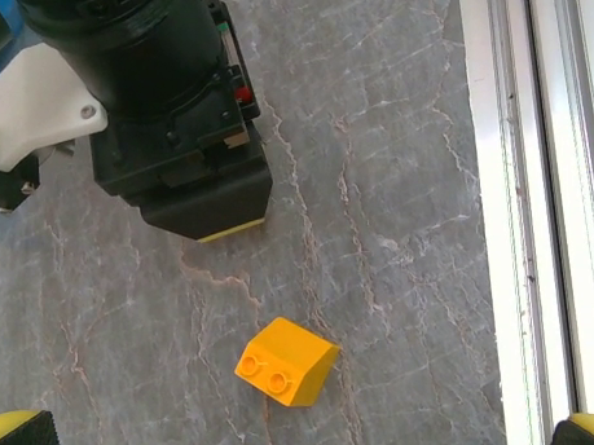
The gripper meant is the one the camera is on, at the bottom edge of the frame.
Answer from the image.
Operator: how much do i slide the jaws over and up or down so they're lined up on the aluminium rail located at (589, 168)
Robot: That's 4.9 in to the right and 0.2 in up.
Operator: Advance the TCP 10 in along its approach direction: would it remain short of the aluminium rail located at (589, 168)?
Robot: No
